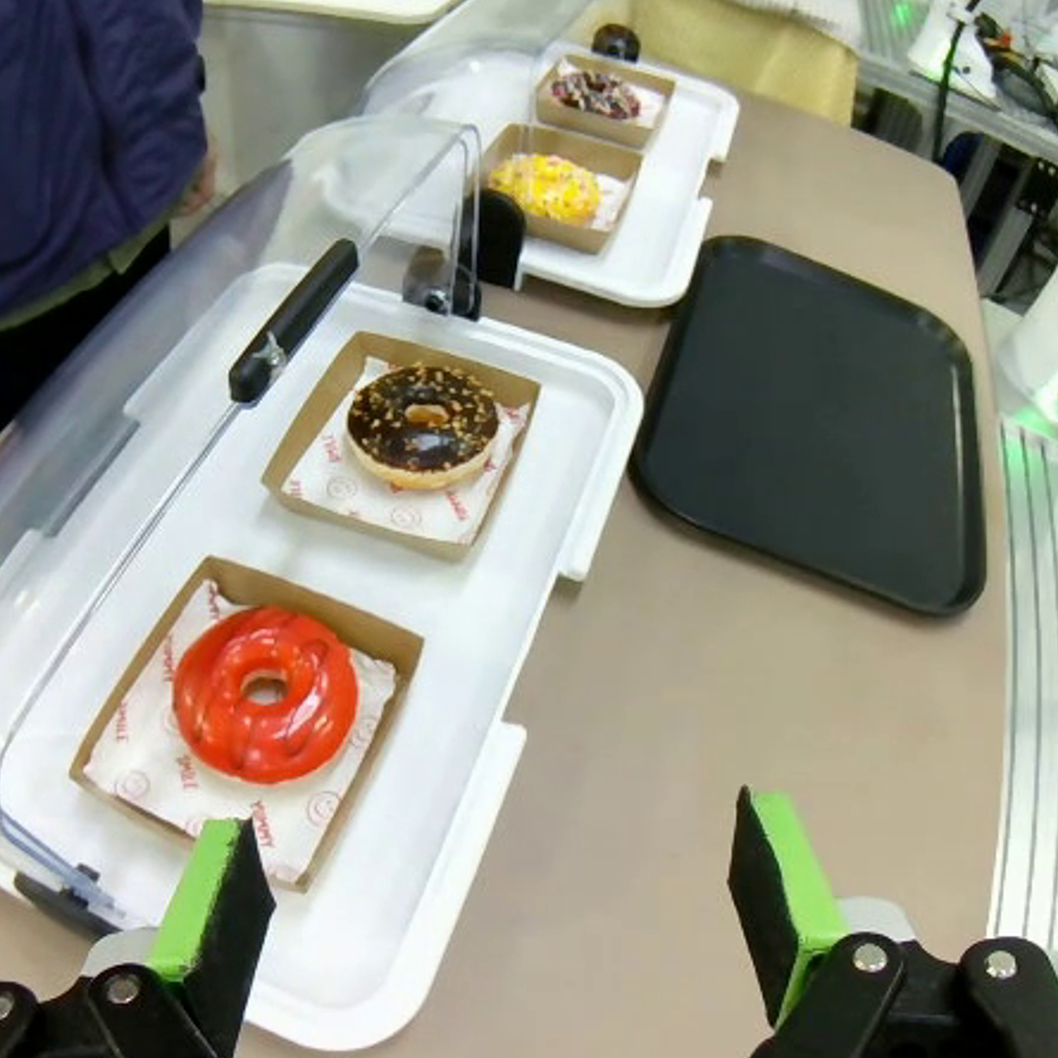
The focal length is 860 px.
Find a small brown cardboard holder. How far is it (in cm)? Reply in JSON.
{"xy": [244, 587], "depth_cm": 45.5}
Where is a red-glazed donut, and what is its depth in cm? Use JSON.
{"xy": [253, 742], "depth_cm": 39.5}
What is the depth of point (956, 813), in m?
0.430
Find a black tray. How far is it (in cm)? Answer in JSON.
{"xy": [808, 422], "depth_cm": 58.9}
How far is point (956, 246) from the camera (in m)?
0.767
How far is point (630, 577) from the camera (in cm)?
50.5
